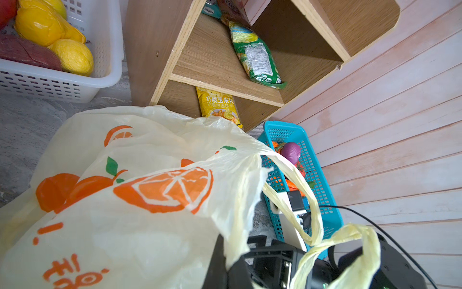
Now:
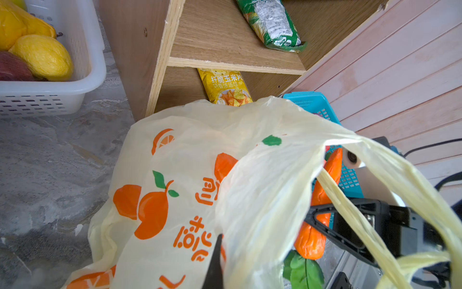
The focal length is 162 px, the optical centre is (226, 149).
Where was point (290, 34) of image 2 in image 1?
[271, 74]
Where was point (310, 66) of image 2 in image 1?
[287, 101]
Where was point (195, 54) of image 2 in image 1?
[192, 75]
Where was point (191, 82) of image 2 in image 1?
[188, 97]
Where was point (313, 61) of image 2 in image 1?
[290, 98]
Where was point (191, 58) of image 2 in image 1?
[187, 77]
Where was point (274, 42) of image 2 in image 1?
[256, 78]
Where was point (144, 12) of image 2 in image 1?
[158, 40]
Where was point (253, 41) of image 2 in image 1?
[241, 74]
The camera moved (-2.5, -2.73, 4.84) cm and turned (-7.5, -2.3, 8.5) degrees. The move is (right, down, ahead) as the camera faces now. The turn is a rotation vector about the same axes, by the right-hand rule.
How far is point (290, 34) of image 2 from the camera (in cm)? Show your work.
In image 1: (271, 74)
Lens distortion: small, but non-square pixels can throw off triangulation
Depth: about 27.1 cm
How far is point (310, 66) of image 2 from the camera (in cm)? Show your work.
In image 1: (287, 101)
Lens distortion: small, but non-square pixels can throw off triangulation
Depth: about 33.7 cm
